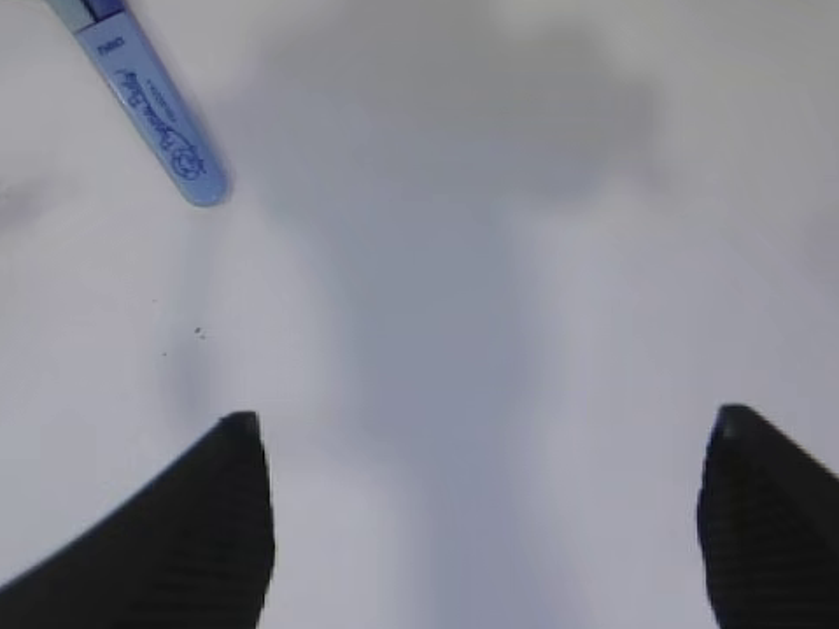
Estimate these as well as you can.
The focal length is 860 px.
forward gap from the fingertips along the gripper's axis to the blue scissors at pixel (95, 14) ... 19.6 centimeters
the blue scissors at pixel (95, 14) left/right of gripper ... left
the blue scissors at pixel (95, 14) vertical alignment error from the gripper's centerline, hand camera ... 2.6 centimeters up
